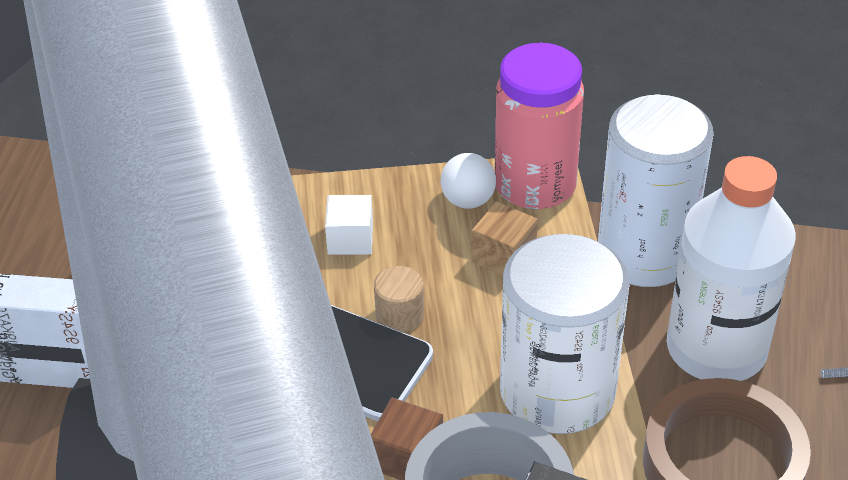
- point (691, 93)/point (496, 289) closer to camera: point (496, 289)
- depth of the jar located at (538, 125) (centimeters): 97.2
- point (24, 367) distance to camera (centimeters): 92.0
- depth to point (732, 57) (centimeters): 252.6
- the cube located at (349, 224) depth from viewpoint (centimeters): 98.7
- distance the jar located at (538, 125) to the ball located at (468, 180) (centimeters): 7.0
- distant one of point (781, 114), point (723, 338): point (781, 114)
